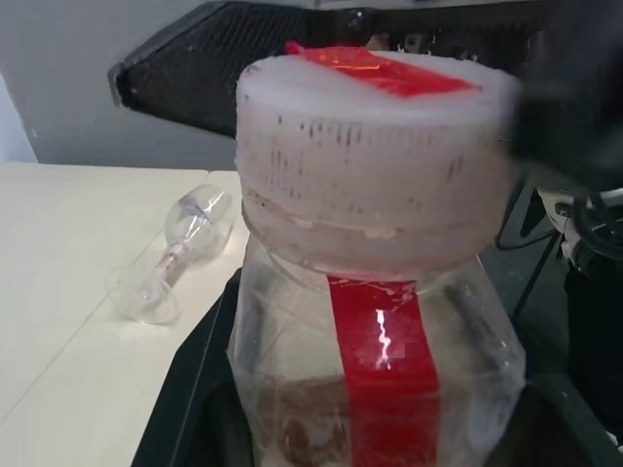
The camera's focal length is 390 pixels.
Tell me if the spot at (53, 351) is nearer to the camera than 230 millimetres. No
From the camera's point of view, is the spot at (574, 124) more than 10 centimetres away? No
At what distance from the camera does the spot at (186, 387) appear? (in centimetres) Somewhere near 6.0 centimetres.
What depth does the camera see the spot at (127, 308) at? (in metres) 0.357 metres from the camera.
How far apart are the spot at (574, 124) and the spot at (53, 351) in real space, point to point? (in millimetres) About 383 millimetres.
